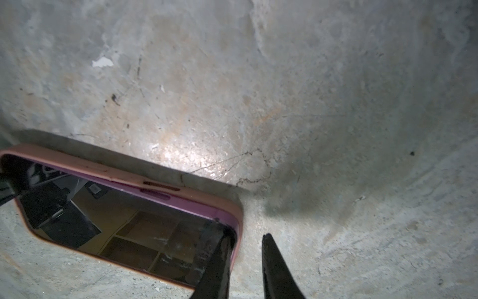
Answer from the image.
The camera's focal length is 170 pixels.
sideways + vertical offset from gripper axis to the pink phone case at pixel x=116, y=173
Roughly is fine.
left: 0.07 m; up: 0.03 m

Along the approach vector, what's the offset from the TCP to the pink phone case at pixel x=116, y=173? Roughly is fine.
0.02 m

